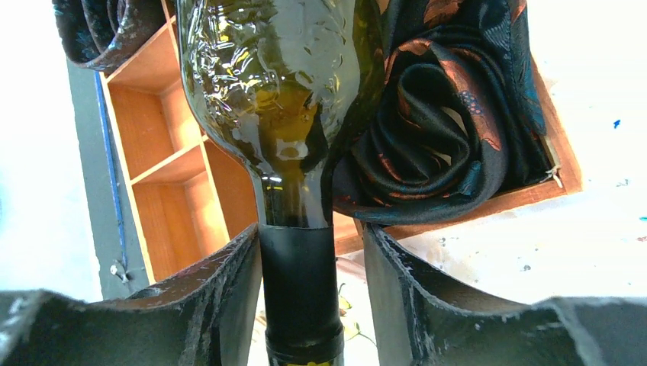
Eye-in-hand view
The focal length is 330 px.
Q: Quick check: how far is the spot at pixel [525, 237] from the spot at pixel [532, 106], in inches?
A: 3.2 in
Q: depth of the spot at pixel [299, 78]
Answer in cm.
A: 9.6 cm
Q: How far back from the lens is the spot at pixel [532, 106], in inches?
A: 4.3 in
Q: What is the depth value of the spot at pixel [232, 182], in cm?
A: 21.2 cm
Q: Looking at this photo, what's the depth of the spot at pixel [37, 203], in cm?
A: 41.7 cm
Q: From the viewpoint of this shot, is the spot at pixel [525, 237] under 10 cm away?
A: No
